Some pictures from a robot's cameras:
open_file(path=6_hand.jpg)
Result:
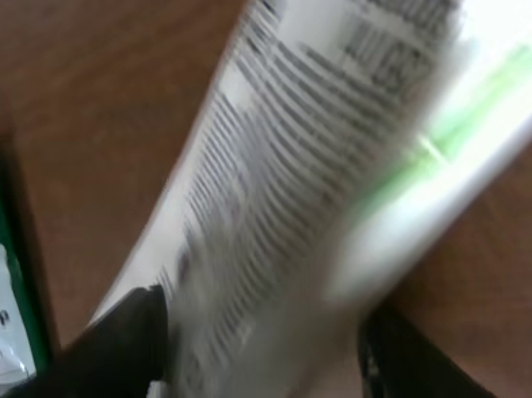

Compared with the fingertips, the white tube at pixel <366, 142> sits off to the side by 0.9 in right.
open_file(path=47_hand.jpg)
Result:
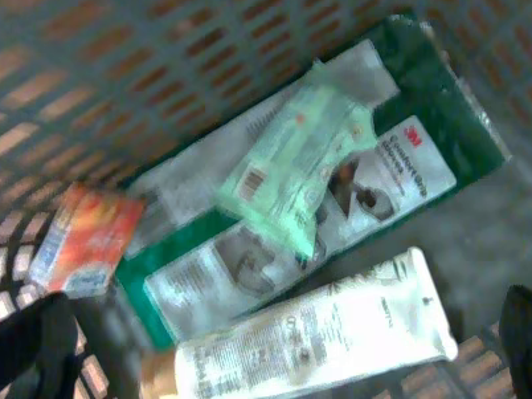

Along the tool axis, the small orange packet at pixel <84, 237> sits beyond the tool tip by 6.3 in.
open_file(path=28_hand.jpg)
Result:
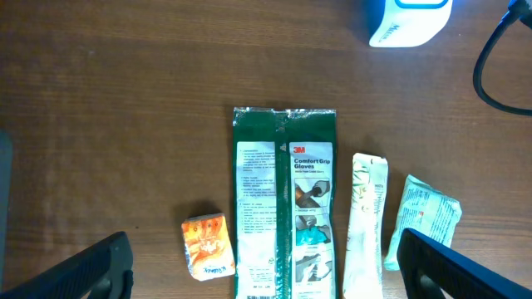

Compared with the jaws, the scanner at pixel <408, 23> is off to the right.
